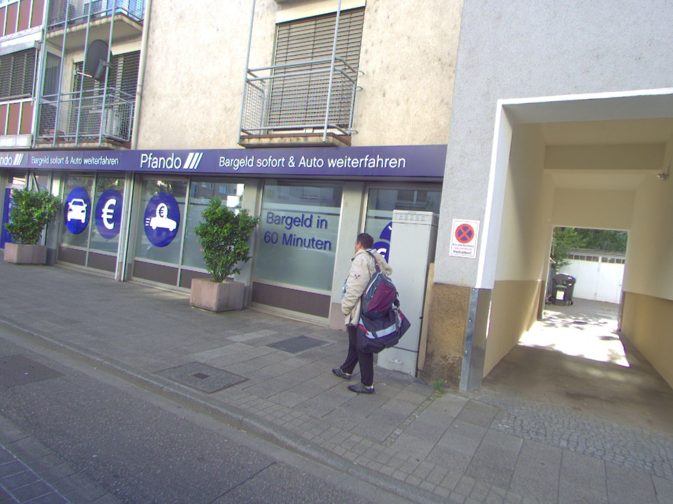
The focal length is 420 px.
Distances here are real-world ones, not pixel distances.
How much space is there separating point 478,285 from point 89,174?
11117 mm

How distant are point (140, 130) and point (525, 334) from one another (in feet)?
32.7

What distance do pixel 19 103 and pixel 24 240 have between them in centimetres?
355

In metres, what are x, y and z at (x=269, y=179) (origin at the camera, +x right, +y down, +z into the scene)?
(-1.25, -1.30, 7.84)

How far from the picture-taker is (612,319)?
15844 millimetres

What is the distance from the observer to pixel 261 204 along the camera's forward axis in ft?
26.4

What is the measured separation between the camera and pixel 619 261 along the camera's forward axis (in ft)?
81.1

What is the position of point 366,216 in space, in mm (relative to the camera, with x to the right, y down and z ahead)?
(493, -557, 6891)

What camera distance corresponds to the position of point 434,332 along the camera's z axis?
4686 millimetres

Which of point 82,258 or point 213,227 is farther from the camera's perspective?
point 82,258

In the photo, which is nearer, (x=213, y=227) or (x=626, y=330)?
(x=213, y=227)

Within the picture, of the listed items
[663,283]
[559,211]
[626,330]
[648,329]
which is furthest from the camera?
[559,211]

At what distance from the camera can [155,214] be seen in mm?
9660

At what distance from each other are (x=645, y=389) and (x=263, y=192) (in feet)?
22.5

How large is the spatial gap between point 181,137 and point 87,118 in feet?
8.95

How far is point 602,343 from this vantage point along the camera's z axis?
928 centimetres

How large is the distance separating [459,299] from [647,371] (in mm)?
4608

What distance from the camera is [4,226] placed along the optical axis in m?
11.1

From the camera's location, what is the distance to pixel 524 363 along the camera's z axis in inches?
249

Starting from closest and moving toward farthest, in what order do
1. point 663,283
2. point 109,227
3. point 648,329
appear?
1. point 663,283
2. point 648,329
3. point 109,227

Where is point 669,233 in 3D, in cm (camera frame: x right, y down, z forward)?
(572, -31, 689)

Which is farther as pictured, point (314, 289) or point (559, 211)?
point (559, 211)

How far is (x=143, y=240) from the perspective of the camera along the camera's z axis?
1001cm
